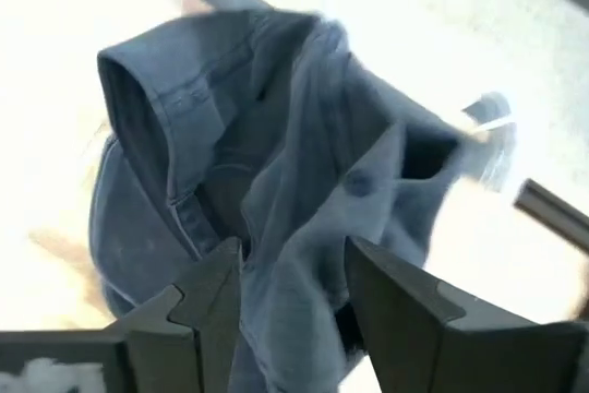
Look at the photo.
Question: Relative to the hand, does the cloth at x=228, y=104 fall on the left or right?
Answer: Left

Question: I need the approach-axis distance from the fingertips to the cloth at x=228, y=104.
Answer: 7.9 centimetres

Question: Based on the wrist camera, what up or down move of the end effector aligns it with the cloth at x=228, y=104?
Answer: 3.6 centimetres up

